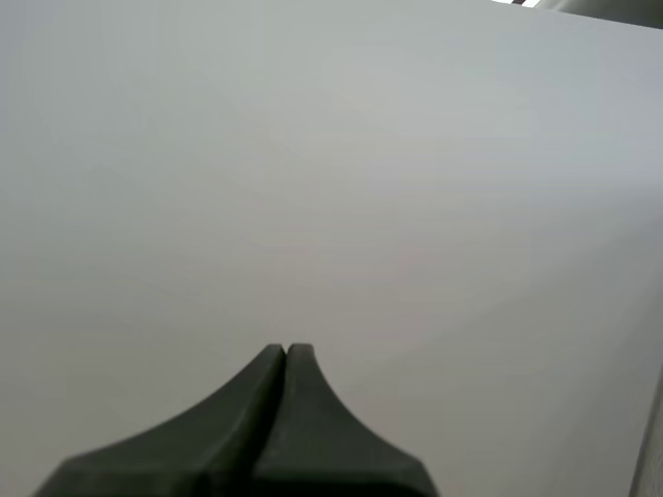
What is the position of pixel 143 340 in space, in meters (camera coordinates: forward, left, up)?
(0.413, 0.197, -0.091)

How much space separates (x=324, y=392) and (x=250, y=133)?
355 millimetres

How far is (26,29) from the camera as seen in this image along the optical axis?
0.38 meters

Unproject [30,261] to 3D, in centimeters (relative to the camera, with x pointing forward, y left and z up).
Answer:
(40.0, 30.6, -0.9)

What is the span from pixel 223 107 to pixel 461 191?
0.839 feet

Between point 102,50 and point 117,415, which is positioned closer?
point 102,50

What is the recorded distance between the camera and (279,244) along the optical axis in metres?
0.41

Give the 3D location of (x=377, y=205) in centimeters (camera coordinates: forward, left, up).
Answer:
(41.2, -4.4, 4.8)

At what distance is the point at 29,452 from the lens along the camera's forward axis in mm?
419

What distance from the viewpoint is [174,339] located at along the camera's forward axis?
0.41 metres

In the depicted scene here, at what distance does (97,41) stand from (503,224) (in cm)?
44.7

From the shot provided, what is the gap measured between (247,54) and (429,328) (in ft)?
1.10

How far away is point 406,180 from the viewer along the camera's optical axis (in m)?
0.41

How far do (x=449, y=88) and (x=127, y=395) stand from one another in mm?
460

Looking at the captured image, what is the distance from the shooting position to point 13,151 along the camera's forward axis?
39.0 cm

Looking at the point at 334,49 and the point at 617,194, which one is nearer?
the point at 334,49

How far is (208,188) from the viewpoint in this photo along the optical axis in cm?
40.2

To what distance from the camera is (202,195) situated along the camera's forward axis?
15.83 inches

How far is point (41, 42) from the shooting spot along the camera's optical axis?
38.3 centimetres

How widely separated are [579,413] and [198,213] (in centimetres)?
47.4
